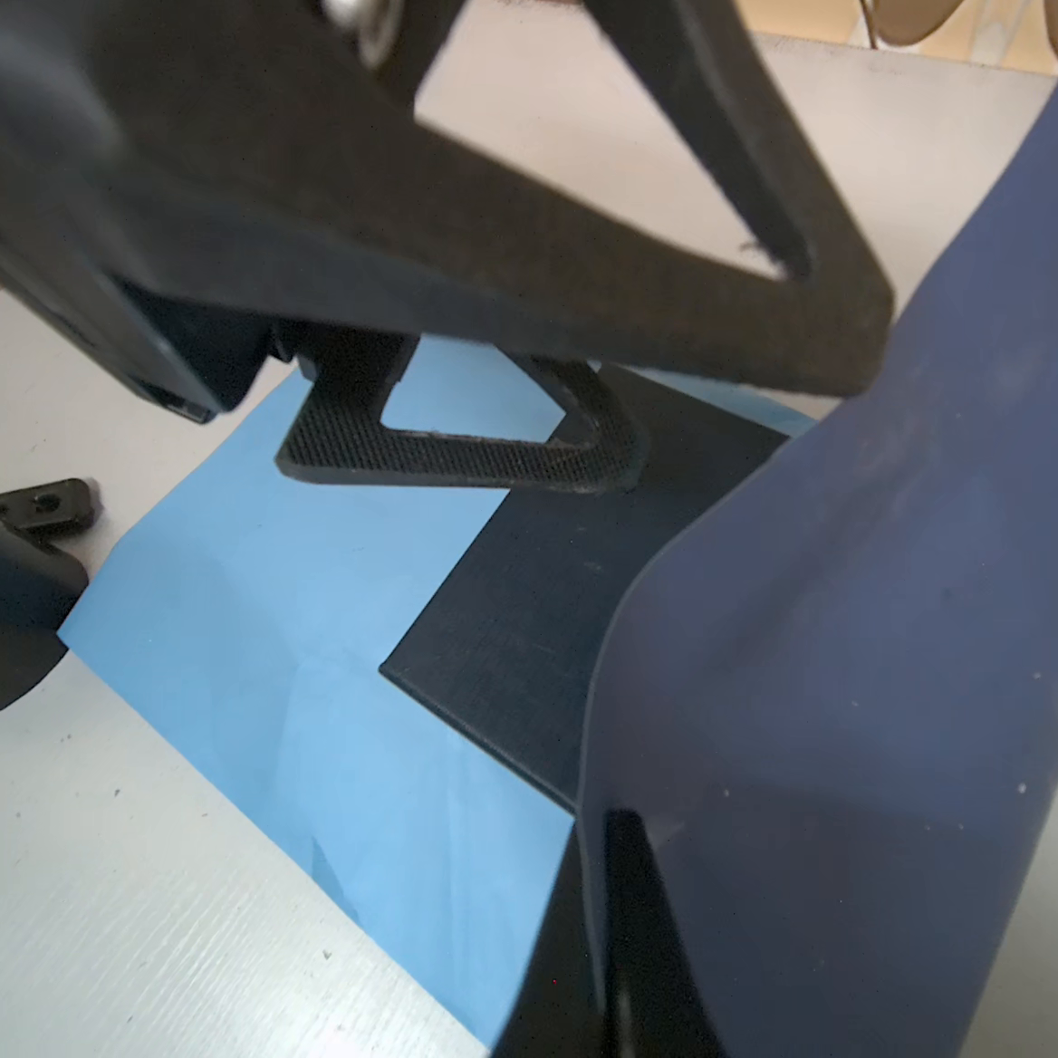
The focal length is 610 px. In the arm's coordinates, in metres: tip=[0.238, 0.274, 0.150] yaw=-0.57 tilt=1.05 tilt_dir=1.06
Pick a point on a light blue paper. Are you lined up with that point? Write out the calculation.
Light blue paper: pixel (245, 610)
Going straight down, the gripper lands at: (599, 847)
Error right in the picture ≈ -0.175 m
Error up in the picture ≈ 0.104 m
Picture right, in the arm's axes = (cos(yaw), sin(yaw)) = (cos(-0.57), sin(-0.57)) = (0.842, -0.540)
Picture up, in the arm's axes = (-sin(yaw), cos(yaw)) = (0.540, 0.842)
Move = error right × picture right + error up × picture up = -0.175 × (0.842, -0.540) + 0.104 × (0.540, 0.842) = (-0.091, 0.182) m
New position = tip + move = (0.238, 0.274) + (-0.091, 0.182) = (0.147, 0.456) m
Distance to move = √((-0.091)² + 0.182²) = 0.203 m
Lined up (within 0.02 m)? 0.203 ≥ 0.02, so no
